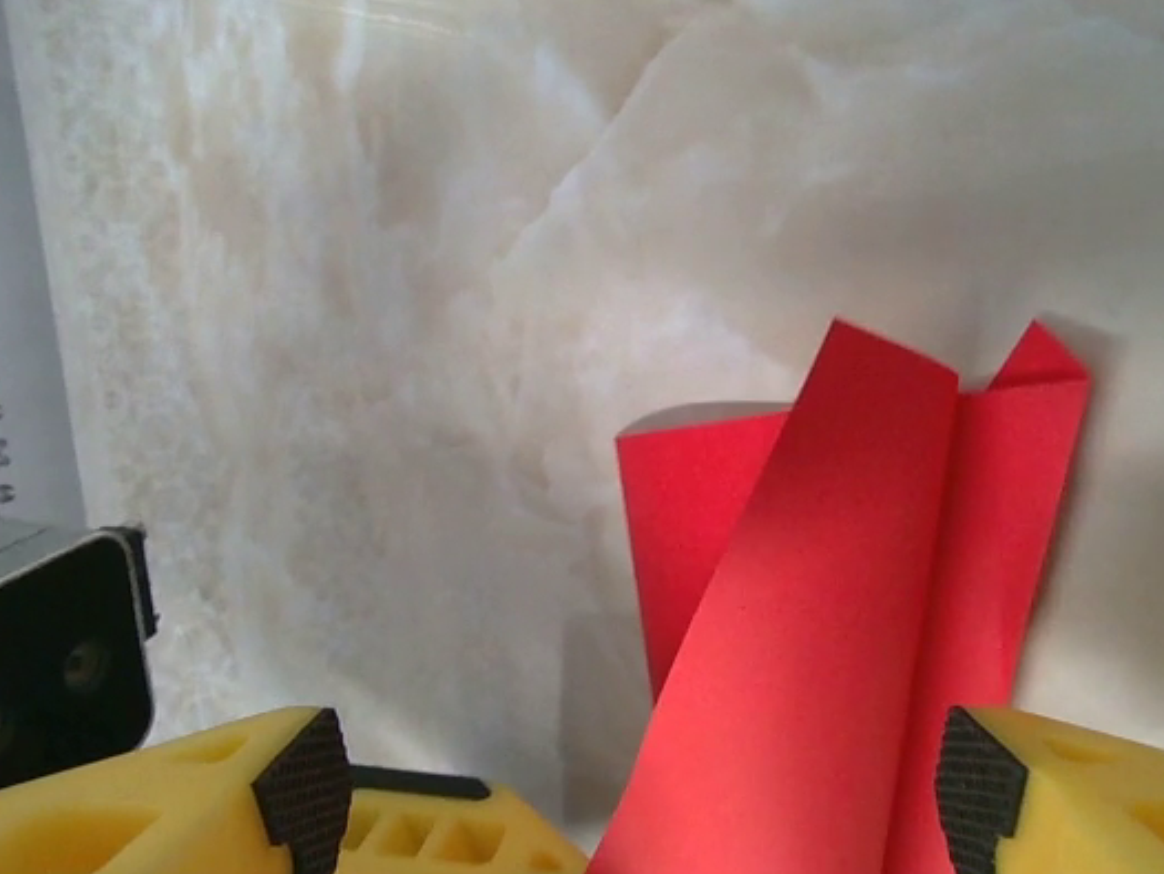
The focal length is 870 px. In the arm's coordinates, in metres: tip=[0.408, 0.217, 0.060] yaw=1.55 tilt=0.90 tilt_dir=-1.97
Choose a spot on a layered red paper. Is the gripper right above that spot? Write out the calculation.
Layered red paper: pixel (839, 549)
Where the gripper would land: (778, 688)
Offset right in the image ≈ 0.005 m
Offset up in the image ≈ 0.018 m
Image right, in the arm's axes = (cos(yaw), sin(yaw)) = (cos(1.55), sin(1.55)) = (0.021, 1.000)
Image up, in the arm's axes = (-sin(yaw), cos(yaw)) = (-1.000, 0.021)
Move = offset right * image right + offset up * image up = 0.005 * (0.021, 1.000) + 0.018 * (-1.000, 0.021) = (-0.018, 0.005) m
Target = tip + move = (0.408, 0.217) + (-0.018, 0.005) = (0.390, 0.222) m
Length of the move = sqrt((-0.018)^2 + 0.005^2) = 0.019 m
Lined up (within 0.02 m)? 0.019 < 0.02, so yes
